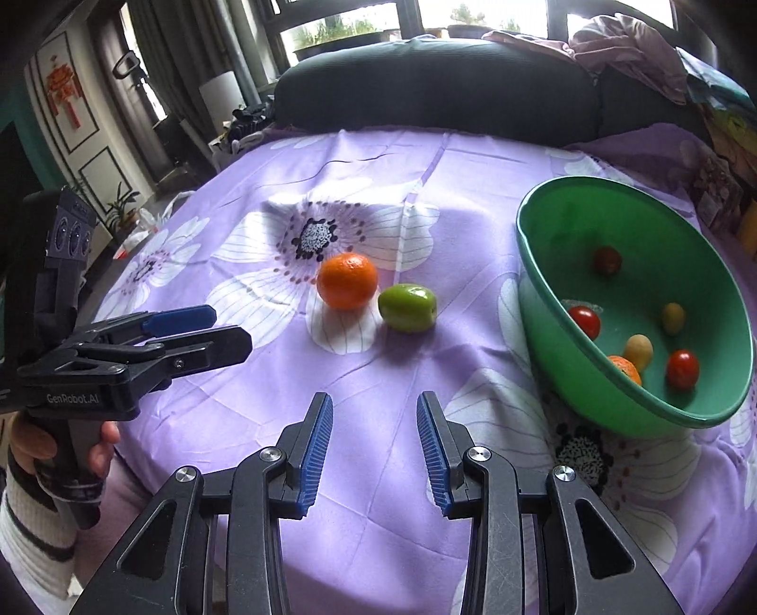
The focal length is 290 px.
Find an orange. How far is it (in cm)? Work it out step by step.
Position in the image: (348, 278)
Edge pixels: (316, 281), (377, 281)
Size in pixels = 377 - 316 = 61 px
Real size ≈ 4.5 cm
Depth = focal length * real size / size in pixels = 290 * 4.5 / 61 = 21.4 cm
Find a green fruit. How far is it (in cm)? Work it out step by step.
Position in the image: (406, 306)
Edge pixels: (378, 307), (436, 307)
Size in pixels = 436 - 378 = 58 px
Real size ≈ 3.9 cm
Depth = focal length * real size / size in pixels = 290 * 3.9 / 58 = 19.5 cm
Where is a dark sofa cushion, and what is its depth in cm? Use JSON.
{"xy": [469, 86], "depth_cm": 38.9}
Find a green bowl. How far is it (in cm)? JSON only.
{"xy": [568, 216], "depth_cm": 19.3}
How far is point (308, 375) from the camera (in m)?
0.197
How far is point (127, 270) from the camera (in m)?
0.367
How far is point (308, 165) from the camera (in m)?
0.421
